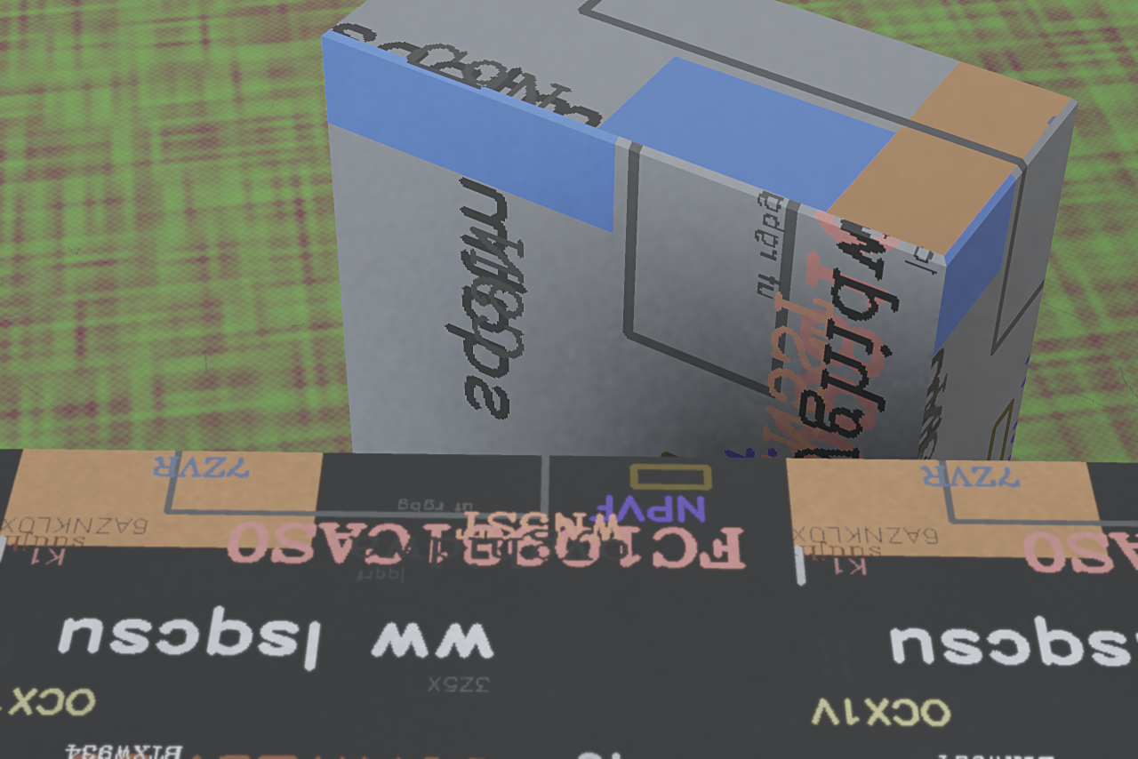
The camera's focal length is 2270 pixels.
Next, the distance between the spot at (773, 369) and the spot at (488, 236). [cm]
Approx. 4.5 cm.
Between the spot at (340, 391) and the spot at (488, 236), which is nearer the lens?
The spot at (488, 236).
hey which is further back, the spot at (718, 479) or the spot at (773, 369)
The spot at (773, 369).
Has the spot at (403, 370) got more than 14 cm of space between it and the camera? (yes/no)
Yes.
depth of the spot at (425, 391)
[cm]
Approx. 33.8 cm.
